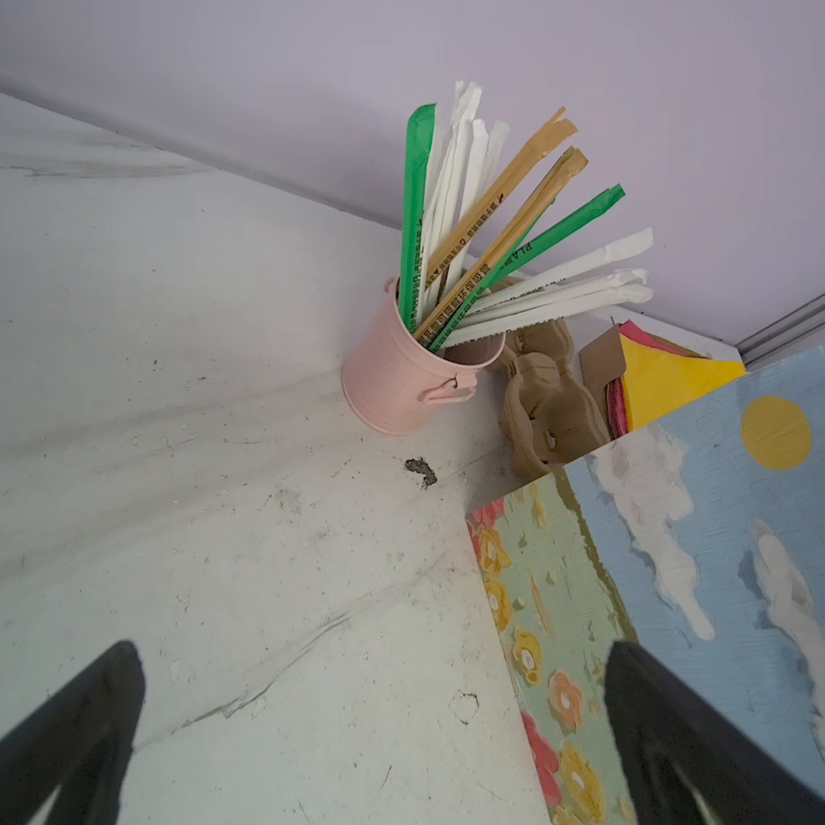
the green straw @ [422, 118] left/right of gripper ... Right
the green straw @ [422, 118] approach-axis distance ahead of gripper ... 206 mm
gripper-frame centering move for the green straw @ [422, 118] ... Right: 24 mm and up: 104 mm
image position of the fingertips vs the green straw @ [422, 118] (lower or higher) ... Lower
